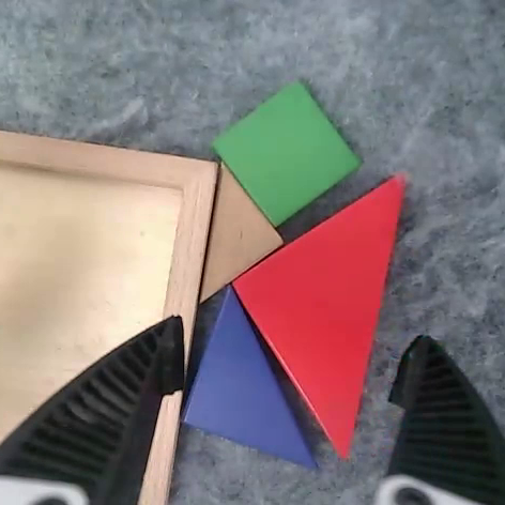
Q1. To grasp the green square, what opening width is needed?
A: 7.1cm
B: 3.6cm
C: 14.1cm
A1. B

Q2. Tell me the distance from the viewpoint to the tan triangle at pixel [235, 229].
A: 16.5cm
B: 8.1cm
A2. A

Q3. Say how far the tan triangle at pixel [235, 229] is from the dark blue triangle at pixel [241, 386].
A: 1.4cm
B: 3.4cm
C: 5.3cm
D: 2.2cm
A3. C

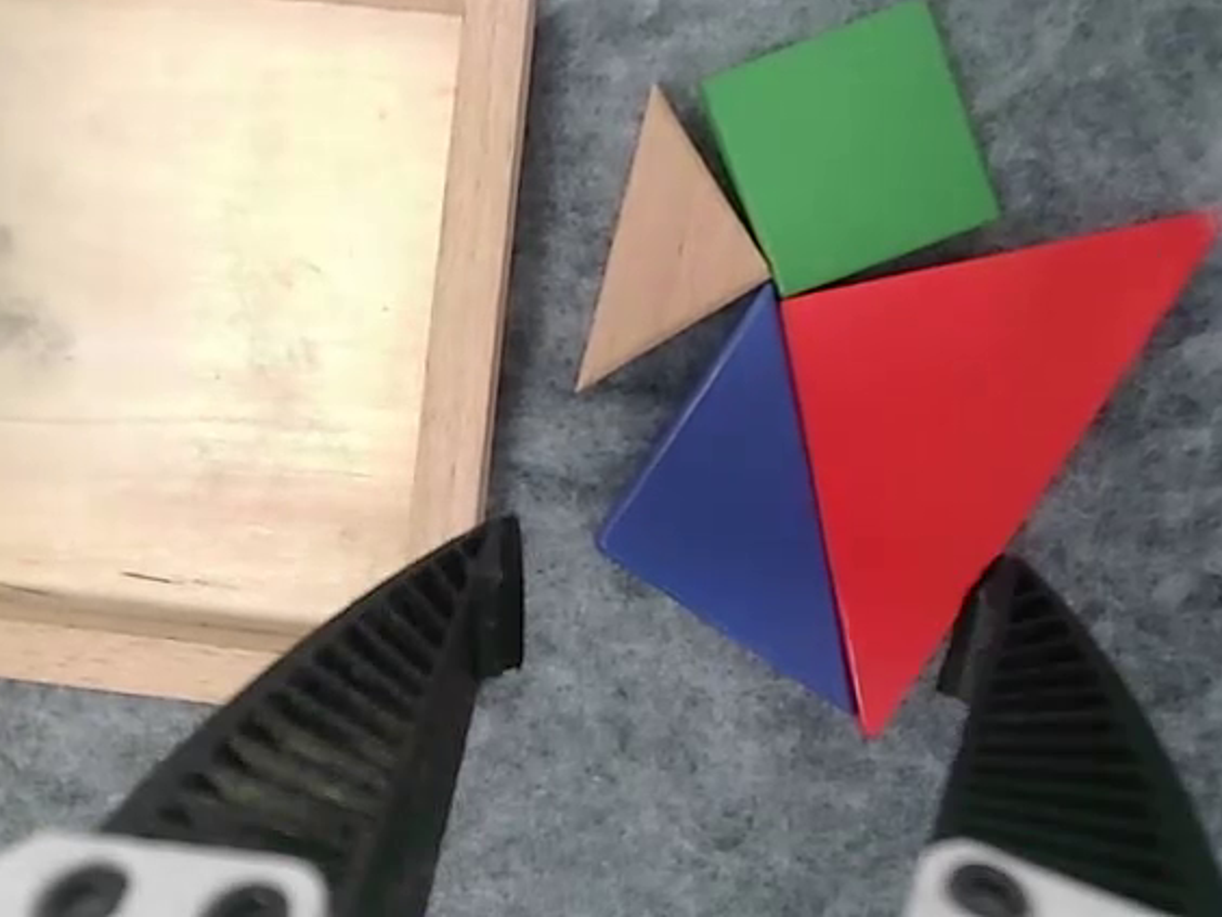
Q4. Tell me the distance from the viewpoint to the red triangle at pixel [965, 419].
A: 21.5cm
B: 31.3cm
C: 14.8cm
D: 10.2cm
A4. C

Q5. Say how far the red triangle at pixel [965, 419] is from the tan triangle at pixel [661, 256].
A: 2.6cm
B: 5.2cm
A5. B

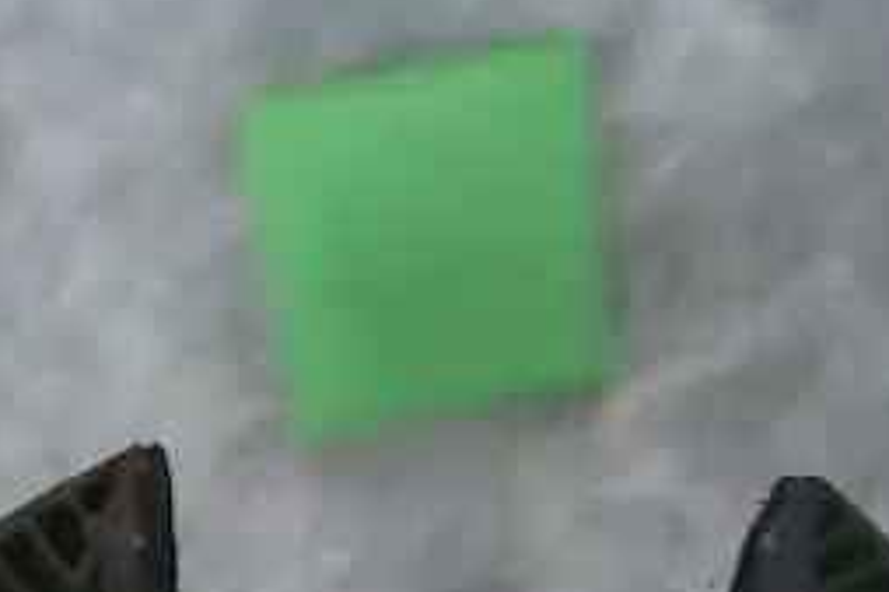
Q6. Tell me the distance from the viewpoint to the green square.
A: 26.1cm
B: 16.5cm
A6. B

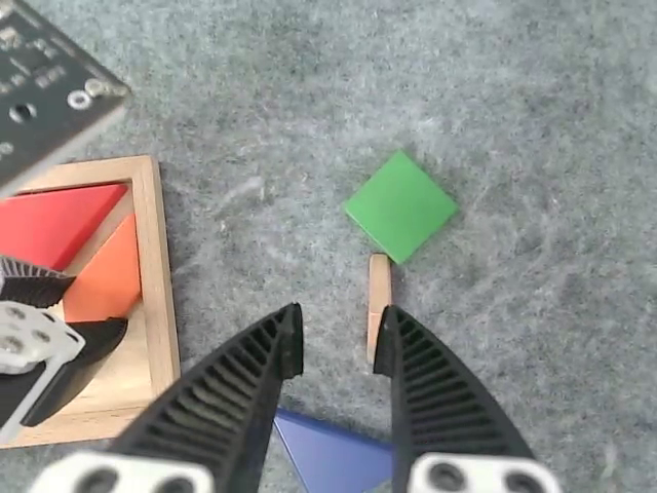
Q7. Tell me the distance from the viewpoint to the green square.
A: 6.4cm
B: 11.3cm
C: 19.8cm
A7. C

